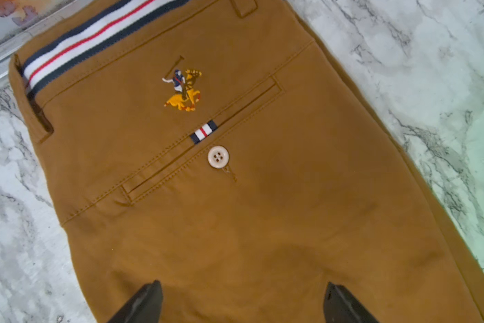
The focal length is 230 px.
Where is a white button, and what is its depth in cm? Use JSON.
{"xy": [218, 154], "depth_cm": 18.8}
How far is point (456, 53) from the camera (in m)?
0.22
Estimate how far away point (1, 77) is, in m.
0.19
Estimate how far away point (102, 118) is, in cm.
18.2
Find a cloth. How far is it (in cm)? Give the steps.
Pixel: (319, 207)
Edges: (95, 316), (389, 136)
Size in the image = √((389 - 95)² + (316 - 136)²) = 345 px
Actual size ≈ 27.2 cm
Depth = focal length × actual size / size in the image = 230 × 27.2 / 345 = 18.1 cm
